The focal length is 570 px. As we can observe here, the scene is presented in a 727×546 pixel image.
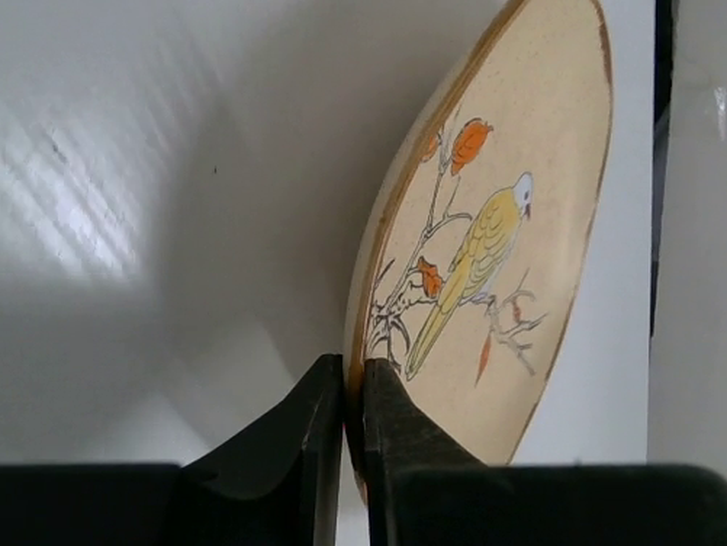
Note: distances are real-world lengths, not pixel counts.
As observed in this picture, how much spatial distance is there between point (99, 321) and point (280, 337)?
0.053m

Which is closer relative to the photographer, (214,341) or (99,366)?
(99,366)

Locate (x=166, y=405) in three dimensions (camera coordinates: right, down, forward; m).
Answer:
(-0.048, 0.032, 0.137)

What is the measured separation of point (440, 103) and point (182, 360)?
9.1 cm

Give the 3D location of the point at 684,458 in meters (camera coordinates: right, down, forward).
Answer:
(0.424, 0.244, 0.723)

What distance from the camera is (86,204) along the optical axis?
11.4cm

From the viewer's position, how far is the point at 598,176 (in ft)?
0.838

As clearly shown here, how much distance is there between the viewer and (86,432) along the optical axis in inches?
4.83

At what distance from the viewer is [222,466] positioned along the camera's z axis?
76 mm

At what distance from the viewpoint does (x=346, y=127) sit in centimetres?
16.4

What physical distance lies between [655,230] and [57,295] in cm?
51.0

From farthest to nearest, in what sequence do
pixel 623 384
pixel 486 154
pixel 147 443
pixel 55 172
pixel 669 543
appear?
pixel 623 384, pixel 486 154, pixel 147 443, pixel 55 172, pixel 669 543

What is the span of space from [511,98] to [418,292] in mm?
70

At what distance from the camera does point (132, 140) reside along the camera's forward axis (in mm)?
119

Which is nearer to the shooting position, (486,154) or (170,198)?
(170,198)

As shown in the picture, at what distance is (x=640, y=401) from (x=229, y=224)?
56.2 centimetres

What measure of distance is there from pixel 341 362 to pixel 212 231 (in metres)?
0.044

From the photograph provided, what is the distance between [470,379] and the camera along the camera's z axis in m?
0.219

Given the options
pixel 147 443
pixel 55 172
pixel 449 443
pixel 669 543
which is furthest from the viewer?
pixel 147 443

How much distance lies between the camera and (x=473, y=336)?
0.213 metres

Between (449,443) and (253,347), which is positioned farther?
(253,347)

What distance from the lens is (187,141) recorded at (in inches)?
5.06

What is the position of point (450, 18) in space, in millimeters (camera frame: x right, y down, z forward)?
(29, -84, 192)
